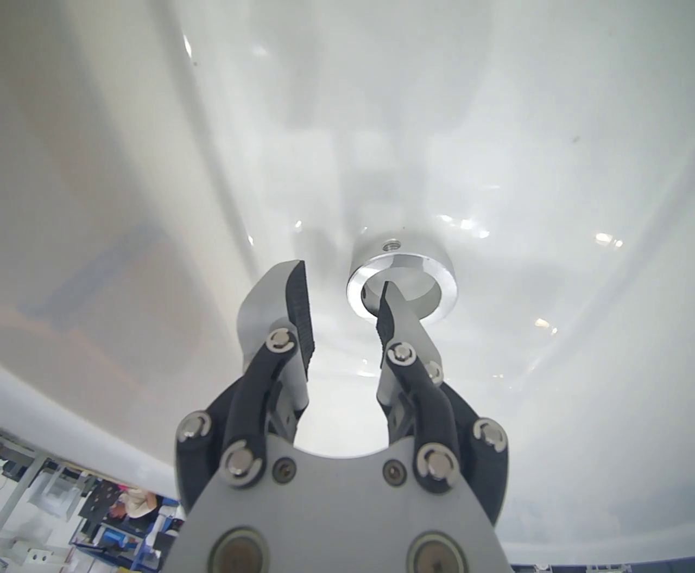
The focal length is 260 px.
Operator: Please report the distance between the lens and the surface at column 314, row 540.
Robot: 4.8 cm
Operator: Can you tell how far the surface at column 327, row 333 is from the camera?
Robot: 17.8 cm
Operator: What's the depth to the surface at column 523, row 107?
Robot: 7.8 cm
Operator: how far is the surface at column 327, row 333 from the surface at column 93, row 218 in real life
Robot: 13.5 cm
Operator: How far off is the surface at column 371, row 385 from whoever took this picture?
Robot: 21.5 cm
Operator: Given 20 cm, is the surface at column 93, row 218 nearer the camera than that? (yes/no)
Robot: yes
